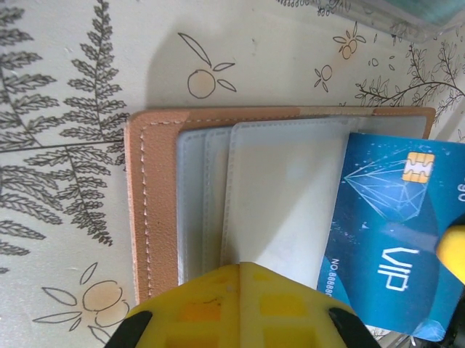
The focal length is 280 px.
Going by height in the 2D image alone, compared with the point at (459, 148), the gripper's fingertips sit lower.
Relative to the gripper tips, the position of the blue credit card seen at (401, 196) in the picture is higher.
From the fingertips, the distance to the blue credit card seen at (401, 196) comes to 6.9 cm.
